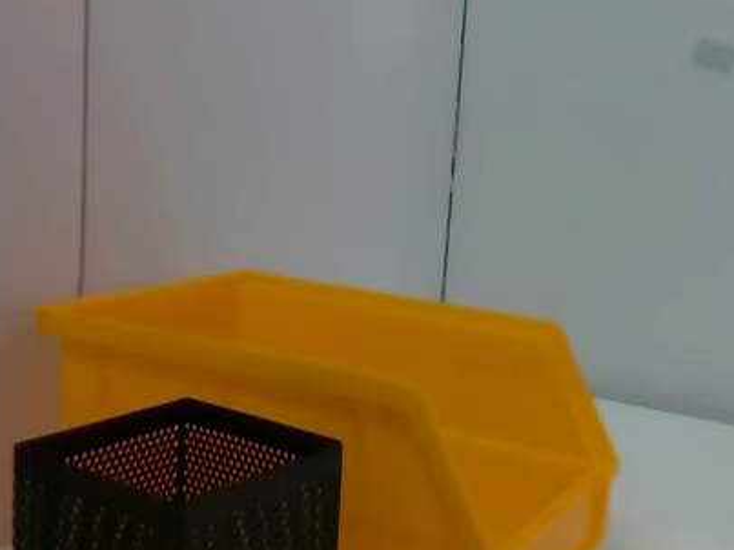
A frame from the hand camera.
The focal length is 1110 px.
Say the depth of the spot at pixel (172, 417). about 0.391m
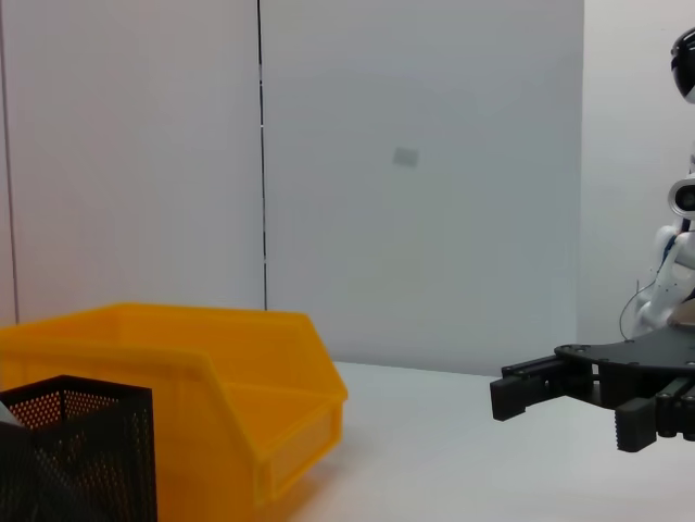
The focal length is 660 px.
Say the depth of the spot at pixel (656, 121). about 2.153m
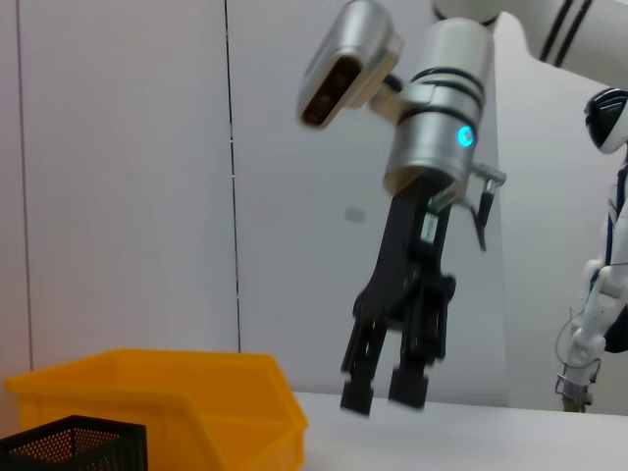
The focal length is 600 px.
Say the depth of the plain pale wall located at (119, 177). about 0.702m
